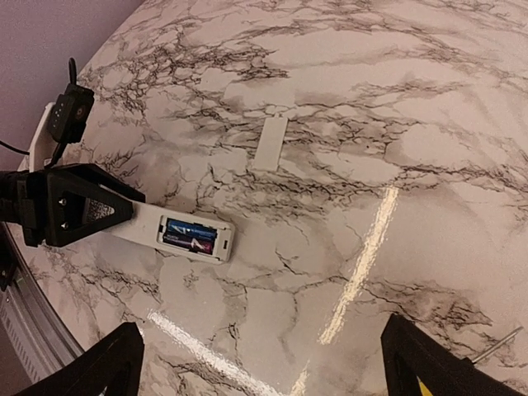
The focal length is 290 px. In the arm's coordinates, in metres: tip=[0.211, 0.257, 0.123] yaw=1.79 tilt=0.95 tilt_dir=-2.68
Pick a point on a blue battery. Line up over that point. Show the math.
Blue battery: at (175, 226)
Going straight down, the gripper lands at: (311, 328)
Offset right in the image ≈ -0.102 m
Offset up in the image ≈ 0.082 m
Image right, in the arm's axes = (cos(yaw), sin(yaw)) = (cos(1.79), sin(1.79)) = (-0.217, 0.976)
Image up, in the arm's axes = (-sin(yaw), cos(yaw)) = (-0.976, -0.217)
Move = offset right × image right + offset up × image up = -0.102 × (-0.217, 0.976) + 0.082 × (-0.976, -0.217) = (-0.058, -0.117) m
New position = tip + move = (0.211, 0.257) + (-0.058, -0.117) = (0.153, 0.140) m
Distance to move = √((-0.058)² + (-0.117)²) = 0.131 m
Lined up already (within 0.02 m)? 0.131 ≥ 0.02, so no
